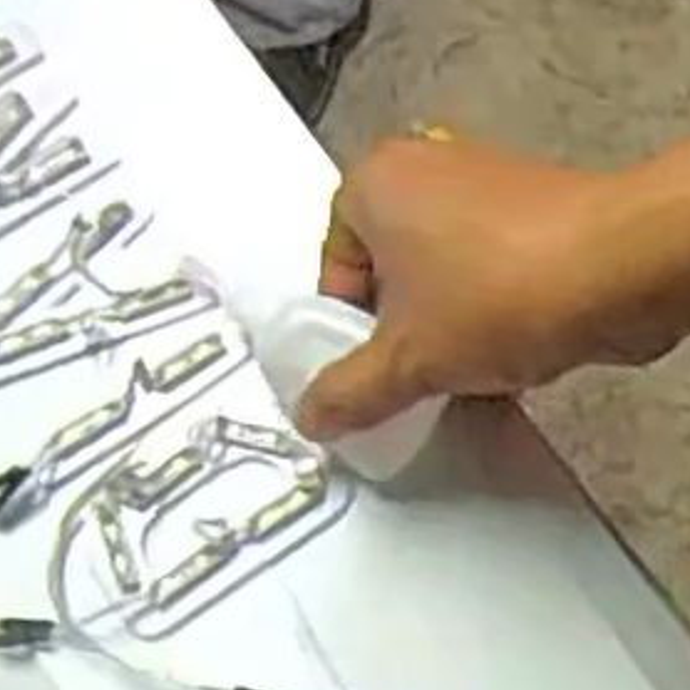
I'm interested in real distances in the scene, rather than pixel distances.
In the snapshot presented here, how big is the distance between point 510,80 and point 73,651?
0.963m

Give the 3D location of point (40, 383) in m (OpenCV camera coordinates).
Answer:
(-0.100, 0.013, 0.540)

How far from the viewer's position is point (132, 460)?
528 mm

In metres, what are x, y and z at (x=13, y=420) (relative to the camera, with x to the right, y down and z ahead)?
(-0.109, 0.025, 0.535)

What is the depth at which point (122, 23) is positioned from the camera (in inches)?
22.98

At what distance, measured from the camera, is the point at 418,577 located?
511mm

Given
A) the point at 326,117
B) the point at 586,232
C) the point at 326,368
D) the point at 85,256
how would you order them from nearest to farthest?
the point at 586,232
the point at 326,368
the point at 85,256
the point at 326,117

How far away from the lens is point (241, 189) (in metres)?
0.554

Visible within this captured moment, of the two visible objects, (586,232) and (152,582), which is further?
(152,582)

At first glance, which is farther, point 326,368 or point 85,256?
point 85,256

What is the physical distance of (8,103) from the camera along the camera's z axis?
1.888 feet

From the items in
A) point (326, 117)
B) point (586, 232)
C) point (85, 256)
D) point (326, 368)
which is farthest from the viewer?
point (326, 117)

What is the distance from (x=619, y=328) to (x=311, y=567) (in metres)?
0.144

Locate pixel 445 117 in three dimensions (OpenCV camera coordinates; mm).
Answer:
(87, -195, 1381)

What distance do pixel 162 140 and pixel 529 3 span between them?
2.940 ft

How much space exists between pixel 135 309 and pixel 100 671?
0.399 ft

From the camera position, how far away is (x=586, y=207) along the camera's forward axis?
416mm

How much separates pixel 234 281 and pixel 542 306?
0.500ft

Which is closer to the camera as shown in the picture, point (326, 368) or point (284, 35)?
point (326, 368)

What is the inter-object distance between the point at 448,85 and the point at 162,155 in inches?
33.28

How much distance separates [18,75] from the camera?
57.9cm

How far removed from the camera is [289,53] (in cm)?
136.5

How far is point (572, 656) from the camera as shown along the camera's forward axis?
505mm
